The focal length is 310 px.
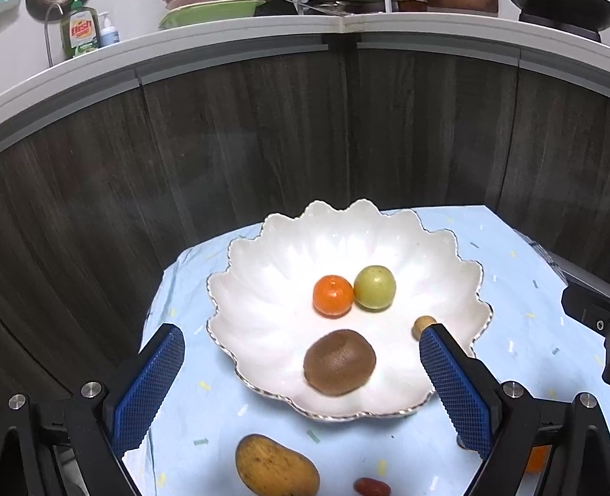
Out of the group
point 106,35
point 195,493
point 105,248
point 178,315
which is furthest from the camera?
point 106,35

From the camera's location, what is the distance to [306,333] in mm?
320

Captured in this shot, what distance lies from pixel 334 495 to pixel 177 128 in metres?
0.510

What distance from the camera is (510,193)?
0.458 meters

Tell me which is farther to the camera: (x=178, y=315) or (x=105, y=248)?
(x=105, y=248)

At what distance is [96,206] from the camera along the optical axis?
0.386 meters

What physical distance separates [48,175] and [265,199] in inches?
16.43

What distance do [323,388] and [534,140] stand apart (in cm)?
48.7

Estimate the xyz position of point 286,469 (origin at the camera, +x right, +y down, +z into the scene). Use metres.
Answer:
(-0.013, 0.163, 0.182)

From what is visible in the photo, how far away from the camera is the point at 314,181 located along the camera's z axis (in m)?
0.692

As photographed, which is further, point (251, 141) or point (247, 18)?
point (251, 141)

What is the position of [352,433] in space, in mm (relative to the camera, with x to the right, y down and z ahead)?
(42, 163, 231)

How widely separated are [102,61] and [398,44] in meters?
0.510

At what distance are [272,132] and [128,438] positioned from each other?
1.855 feet

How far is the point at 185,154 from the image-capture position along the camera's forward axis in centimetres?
45.7

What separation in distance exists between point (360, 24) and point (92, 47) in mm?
686

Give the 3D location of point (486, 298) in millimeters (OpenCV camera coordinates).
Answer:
(227, 64, 330)

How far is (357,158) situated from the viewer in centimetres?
71.8

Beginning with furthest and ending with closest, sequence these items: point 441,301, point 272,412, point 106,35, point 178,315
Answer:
1. point 106,35
2. point 178,315
3. point 441,301
4. point 272,412

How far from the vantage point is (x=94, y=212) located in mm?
387

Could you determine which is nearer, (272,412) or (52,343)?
(272,412)

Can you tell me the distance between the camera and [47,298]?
0.369 meters

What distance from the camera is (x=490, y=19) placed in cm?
30.5
